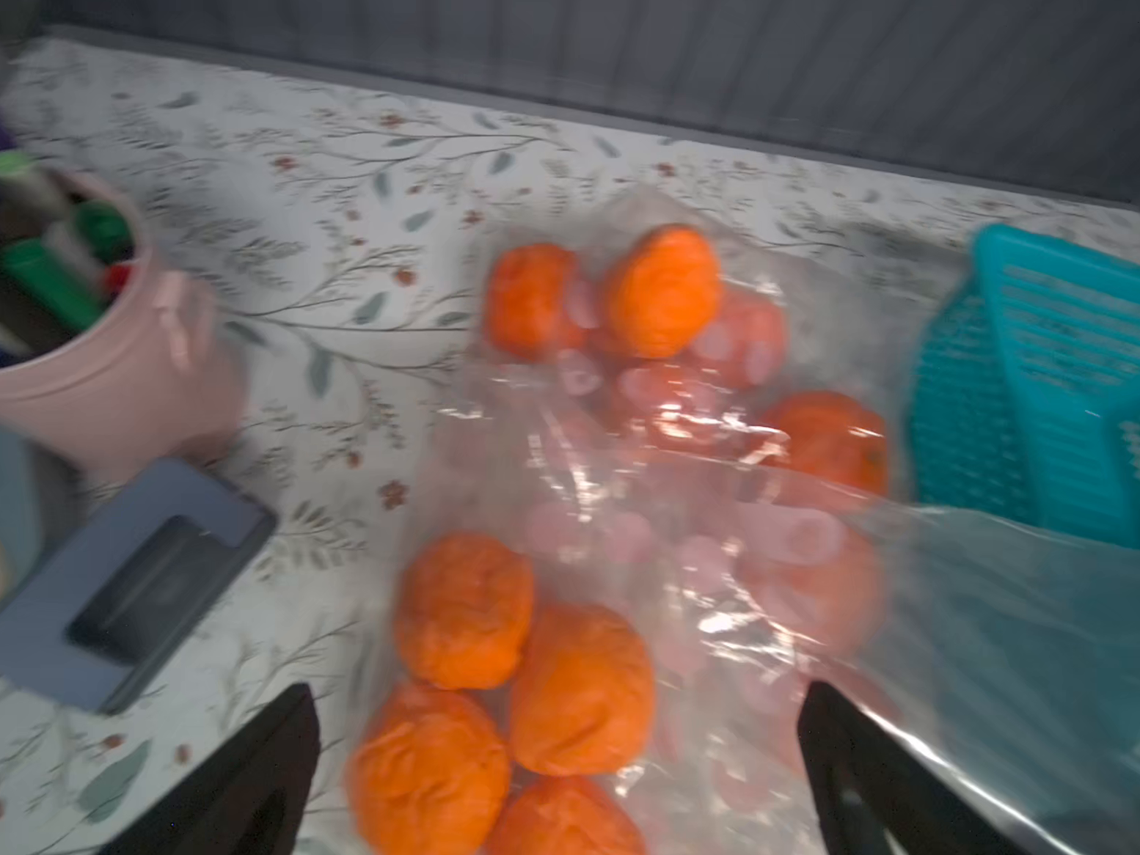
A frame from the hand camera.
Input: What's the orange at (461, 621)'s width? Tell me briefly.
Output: Somewhere near 6 cm.
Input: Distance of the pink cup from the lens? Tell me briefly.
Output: 21 cm from the camera.
